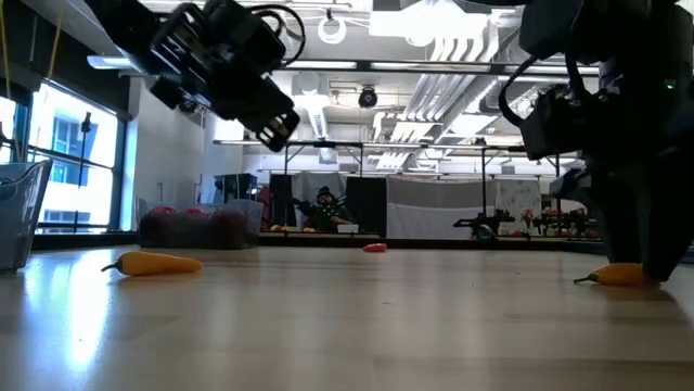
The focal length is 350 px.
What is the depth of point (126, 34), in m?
0.392
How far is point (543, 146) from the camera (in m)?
0.265
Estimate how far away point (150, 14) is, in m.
0.399
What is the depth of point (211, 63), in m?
0.345
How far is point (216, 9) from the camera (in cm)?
42.9
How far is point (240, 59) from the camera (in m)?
0.348
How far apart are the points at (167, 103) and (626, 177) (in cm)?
47.4
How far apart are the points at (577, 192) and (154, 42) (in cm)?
37.8
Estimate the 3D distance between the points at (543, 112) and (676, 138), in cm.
8.1
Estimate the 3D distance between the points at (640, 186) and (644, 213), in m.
0.019
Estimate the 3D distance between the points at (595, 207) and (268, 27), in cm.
35.8
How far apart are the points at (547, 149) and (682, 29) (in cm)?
12.5
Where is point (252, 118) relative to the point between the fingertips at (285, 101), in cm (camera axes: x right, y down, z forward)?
-4.1, 0.8, 3.6
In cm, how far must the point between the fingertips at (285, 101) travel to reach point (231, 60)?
7.2
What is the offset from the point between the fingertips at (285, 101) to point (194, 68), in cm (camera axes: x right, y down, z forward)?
-9.0, -3.4, 1.1
